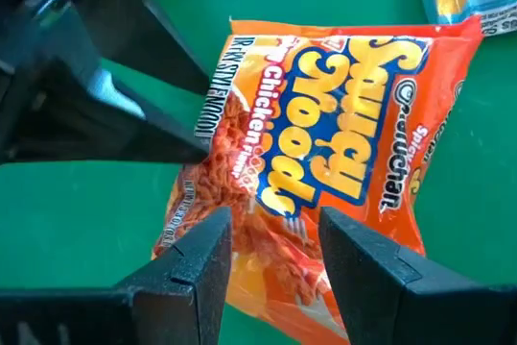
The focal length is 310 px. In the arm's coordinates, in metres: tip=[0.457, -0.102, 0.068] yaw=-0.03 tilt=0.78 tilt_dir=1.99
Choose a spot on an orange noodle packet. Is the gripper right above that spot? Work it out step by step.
Orange noodle packet: at (333, 163)
Going straight down, the gripper lands at: (292, 229)
Gap right in the image ≈ 0.017 m
Gap up in the image ≈ 0.024 m
Image right, in the arm's axes = (cos(yaw), sin(yaw)) = (cos(-0.03), sin(-0.03)) = (1.000, -0.030)
Image up, in the arm's axes = (-sin(yaw), cos(yaw)) = (0.030, 1.000)
Move = gap right × image right + gap up × image up = 0.017 × (1.000, -0.030) + 0.024 × (0.030, 1.000) = (0.018, 0.023) m
Goal = tip + move = (0.457, -0.102) + (0.018, 0.023) = (0.475, -0.079) m
Distance to move = √(0.018² + 0.023²) = 0.029 m
Lined up (within 0.02 m)? 0.029 ≥ 0.02, so no
